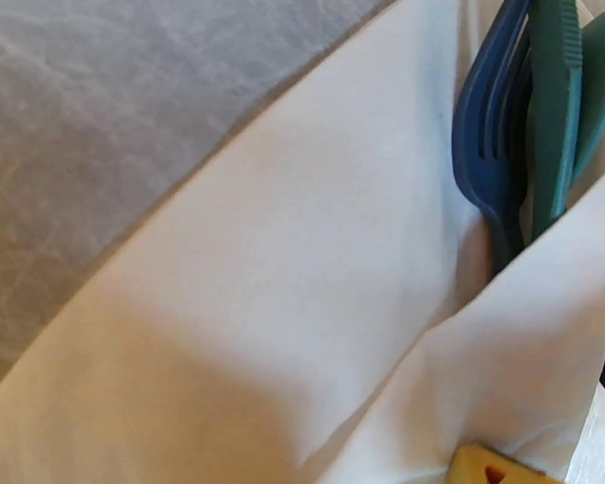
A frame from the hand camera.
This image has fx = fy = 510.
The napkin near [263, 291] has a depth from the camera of 79 millimeters.
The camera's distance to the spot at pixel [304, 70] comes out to 78 millimeters.
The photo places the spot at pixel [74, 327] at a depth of 65 millimeters.
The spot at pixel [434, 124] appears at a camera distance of 93 millimeters.
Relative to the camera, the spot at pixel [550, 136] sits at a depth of 85 millimeters.
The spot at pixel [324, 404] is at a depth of 88 millimeters.
